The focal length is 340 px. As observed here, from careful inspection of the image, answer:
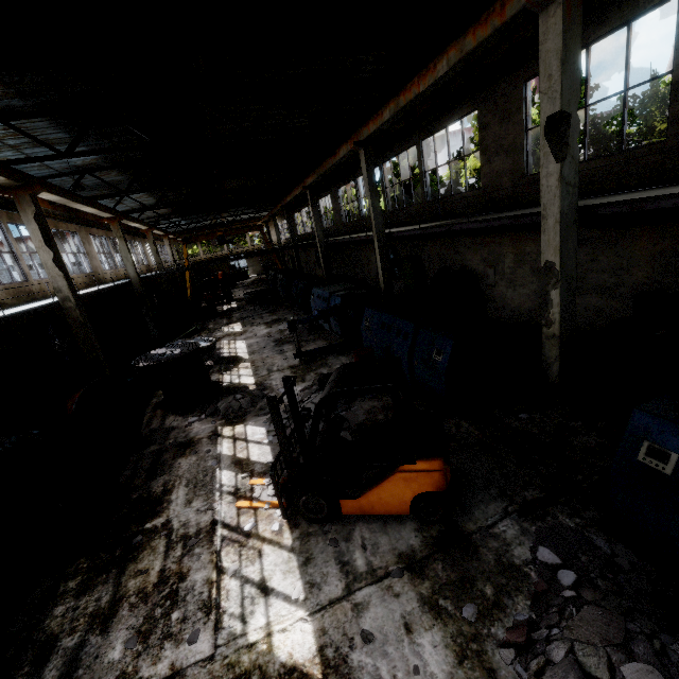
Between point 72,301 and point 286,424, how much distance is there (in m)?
9.51

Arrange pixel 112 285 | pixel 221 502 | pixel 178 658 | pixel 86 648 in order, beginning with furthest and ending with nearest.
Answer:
pixel 112 285, pixel 221 502, pixel 86 648, pixel 178 658

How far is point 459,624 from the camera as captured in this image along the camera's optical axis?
12.8 ft

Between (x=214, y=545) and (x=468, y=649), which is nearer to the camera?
(x=468, y=649)

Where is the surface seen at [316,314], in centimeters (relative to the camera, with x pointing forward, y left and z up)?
(1327, 89, 97)

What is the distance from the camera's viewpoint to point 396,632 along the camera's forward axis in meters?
3.95

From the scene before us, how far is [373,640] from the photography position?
12.9 feet

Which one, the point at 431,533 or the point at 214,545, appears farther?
the point at 214,545

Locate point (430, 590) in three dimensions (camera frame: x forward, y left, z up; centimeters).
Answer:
(432, -115, -319)

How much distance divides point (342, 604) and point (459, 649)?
56.8 inches

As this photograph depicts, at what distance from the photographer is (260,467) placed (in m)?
7.39

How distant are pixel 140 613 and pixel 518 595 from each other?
503 cm

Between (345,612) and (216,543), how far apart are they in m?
2.54

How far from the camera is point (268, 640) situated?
412cm

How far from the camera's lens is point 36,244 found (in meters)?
11.5

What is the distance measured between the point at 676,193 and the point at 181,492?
10433 mm

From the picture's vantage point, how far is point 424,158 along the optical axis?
1545 centimetres

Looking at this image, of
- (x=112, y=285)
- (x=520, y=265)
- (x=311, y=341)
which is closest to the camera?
(x=520, y=265)

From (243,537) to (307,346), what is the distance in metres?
9.77

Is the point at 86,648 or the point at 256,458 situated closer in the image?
the point at 86,648

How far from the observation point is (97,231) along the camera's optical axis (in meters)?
25.6

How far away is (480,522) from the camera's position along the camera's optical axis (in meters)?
5.10

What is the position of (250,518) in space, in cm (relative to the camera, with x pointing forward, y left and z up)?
(605, 158, -319)
